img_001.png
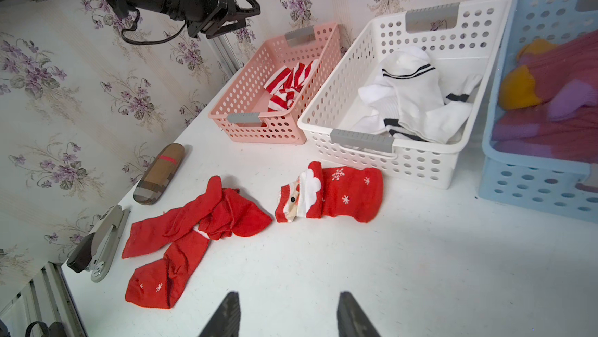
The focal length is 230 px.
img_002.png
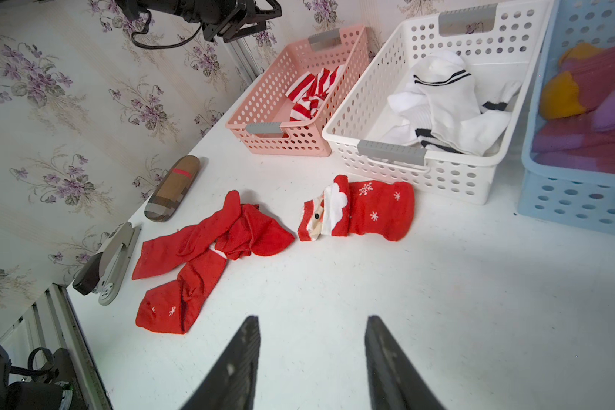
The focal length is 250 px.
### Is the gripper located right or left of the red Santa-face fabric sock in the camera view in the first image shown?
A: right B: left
A

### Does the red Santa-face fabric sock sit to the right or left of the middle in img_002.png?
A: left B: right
A

